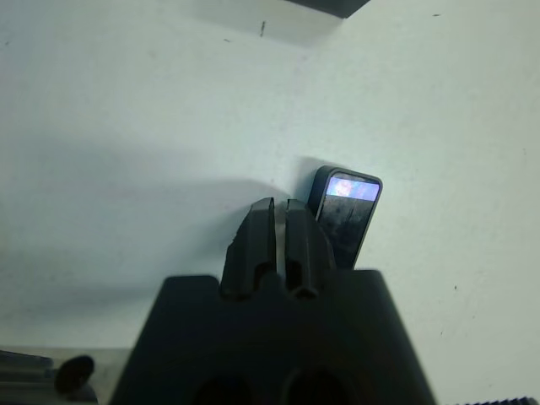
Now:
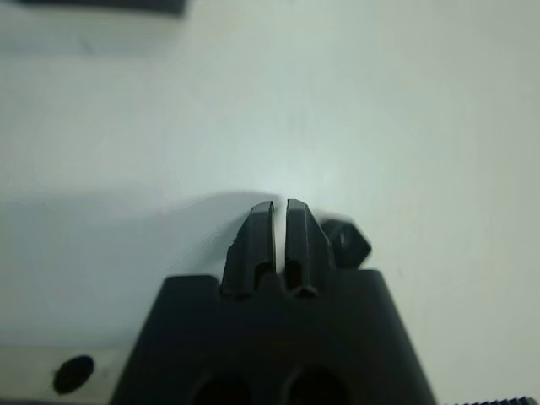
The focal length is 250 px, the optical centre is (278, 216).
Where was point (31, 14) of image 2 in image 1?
out of view
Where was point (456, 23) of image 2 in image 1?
out of view
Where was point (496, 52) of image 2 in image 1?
out of view
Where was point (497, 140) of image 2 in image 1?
out of view
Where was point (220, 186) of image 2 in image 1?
[328, 160]
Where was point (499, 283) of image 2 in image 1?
out of view
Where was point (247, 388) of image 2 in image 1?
on the gripper
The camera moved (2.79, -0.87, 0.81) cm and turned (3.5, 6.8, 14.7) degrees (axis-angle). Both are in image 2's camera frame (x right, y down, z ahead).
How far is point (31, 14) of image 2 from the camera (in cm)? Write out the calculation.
Same point in image 1: out of view, so can't triangulate
Depth ≈ 7.1 cm
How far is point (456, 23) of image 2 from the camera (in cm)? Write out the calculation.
Same point in image 1: out of view, so can't triangulate
Depth ≈ 14.6 cm
